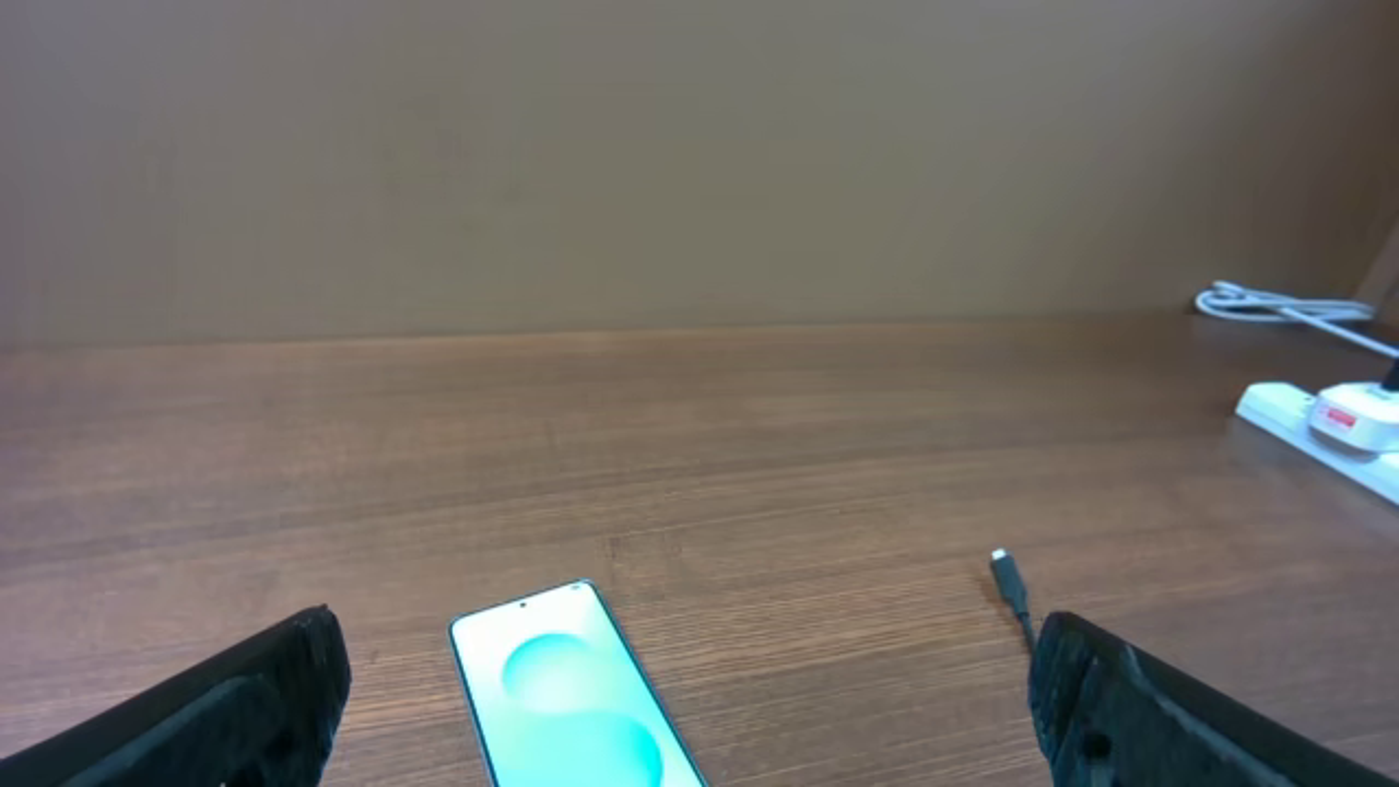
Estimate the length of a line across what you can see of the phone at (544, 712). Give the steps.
Physical size ~ 7.0 cm
Opposite edges: (476, 733), (648, 680)
Apparent size = sqrt((648 - 476)**2 + (733 - 680)**2) = 180 px
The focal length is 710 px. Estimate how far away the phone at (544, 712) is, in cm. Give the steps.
Depth = focal length * physical size / apparent size = 710 * 7.0 / 180 = 27.6 cm
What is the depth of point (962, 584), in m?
0.375
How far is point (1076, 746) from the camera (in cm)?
8.6
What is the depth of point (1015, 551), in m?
0.403
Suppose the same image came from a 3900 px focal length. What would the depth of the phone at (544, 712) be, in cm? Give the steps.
Depth = focal length * physical size / apparent size = 3900 * 7.0 / 180 = 151.7 cm
